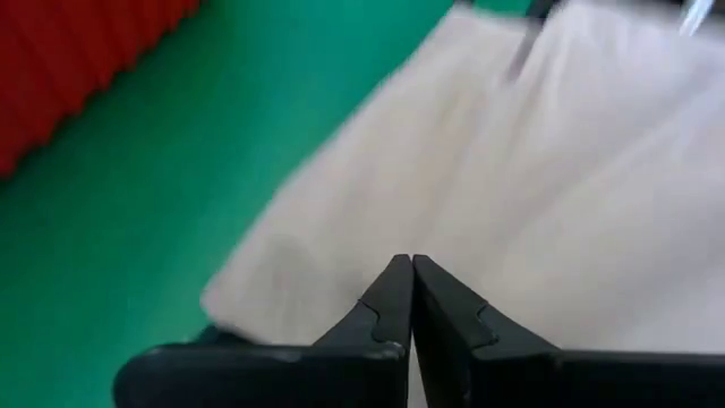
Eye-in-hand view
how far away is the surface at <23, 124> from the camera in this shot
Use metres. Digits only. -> 0.252
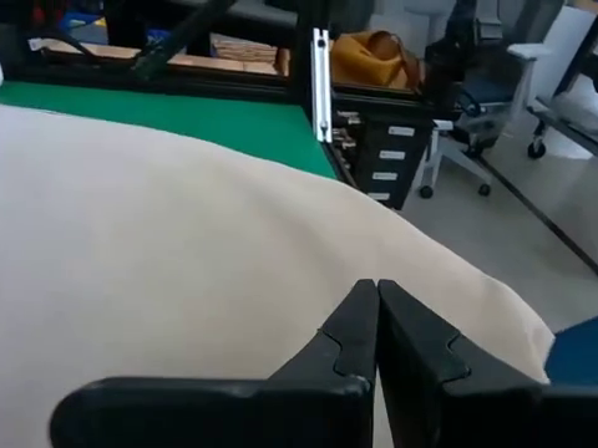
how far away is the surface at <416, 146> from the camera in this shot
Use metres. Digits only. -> 0.709
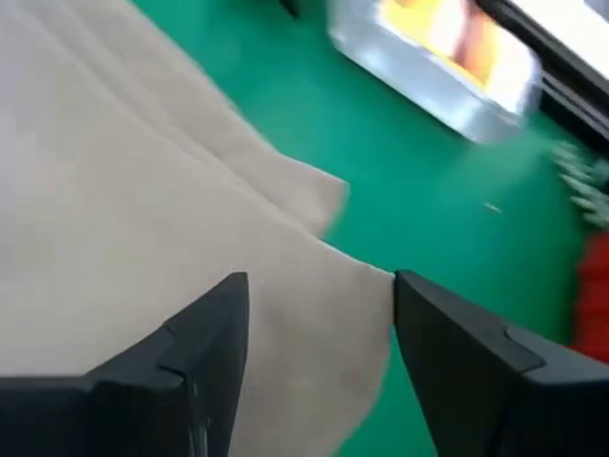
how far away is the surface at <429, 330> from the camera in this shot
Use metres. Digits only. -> 0.086
